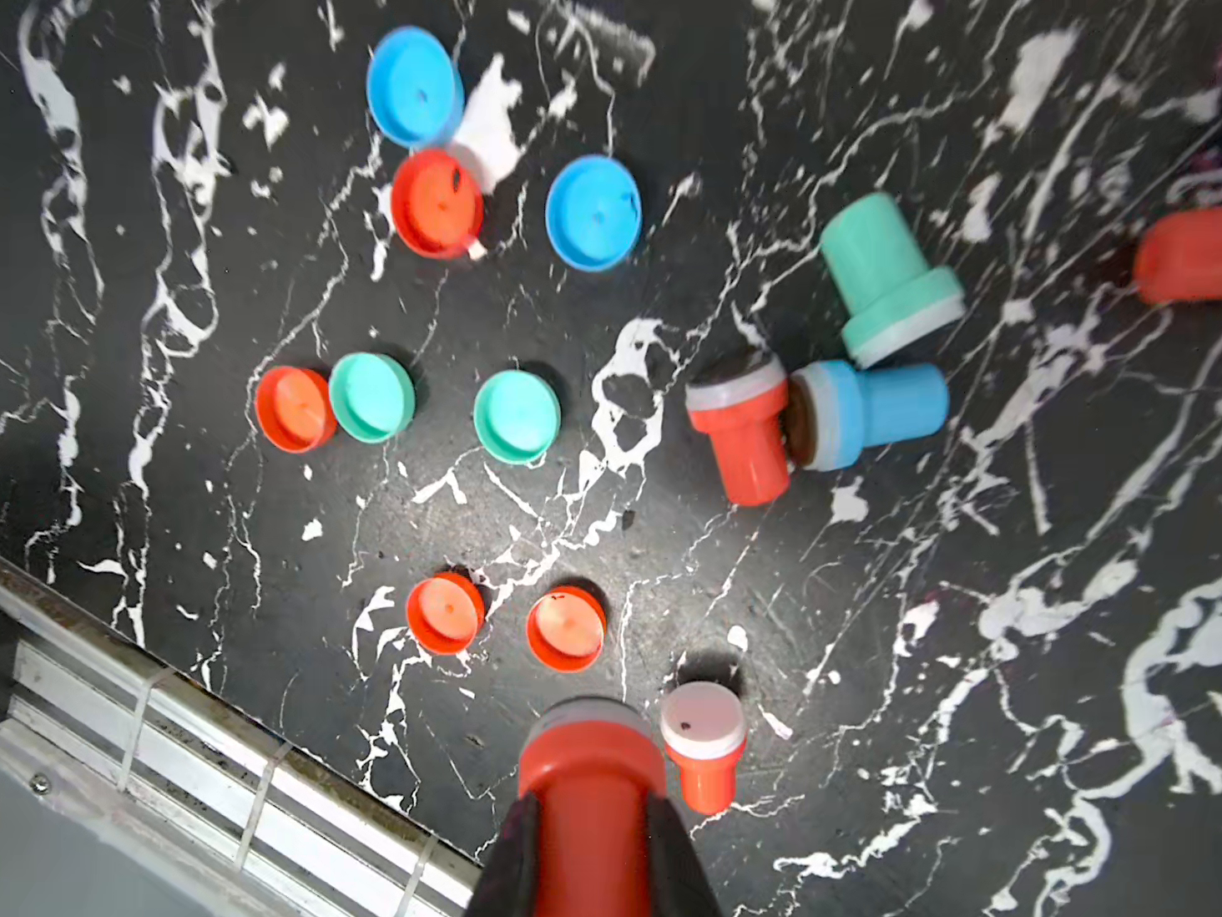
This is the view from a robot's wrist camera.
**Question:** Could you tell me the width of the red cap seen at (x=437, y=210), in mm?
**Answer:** 27 mm

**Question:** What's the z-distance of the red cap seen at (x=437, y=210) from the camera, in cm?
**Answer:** 16.7 cm

